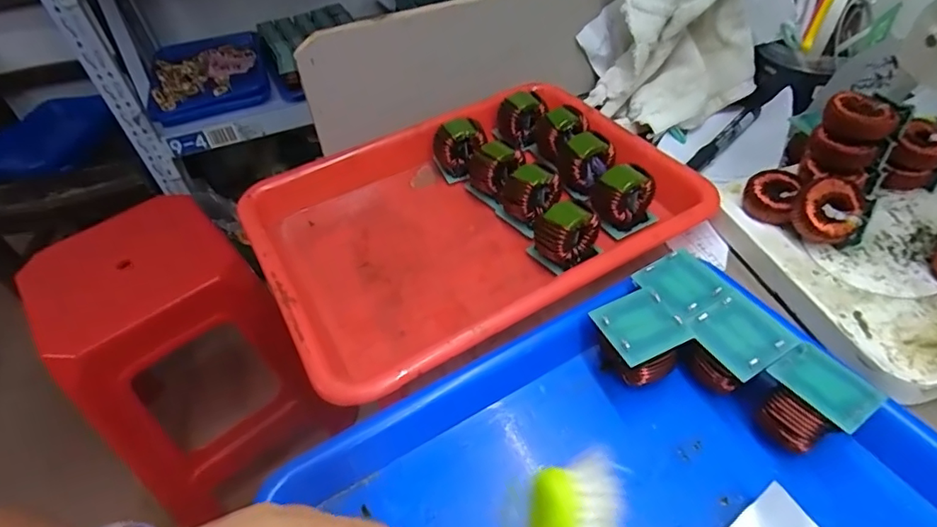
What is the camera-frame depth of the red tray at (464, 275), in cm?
44.1
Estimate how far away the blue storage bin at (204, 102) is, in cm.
125.4
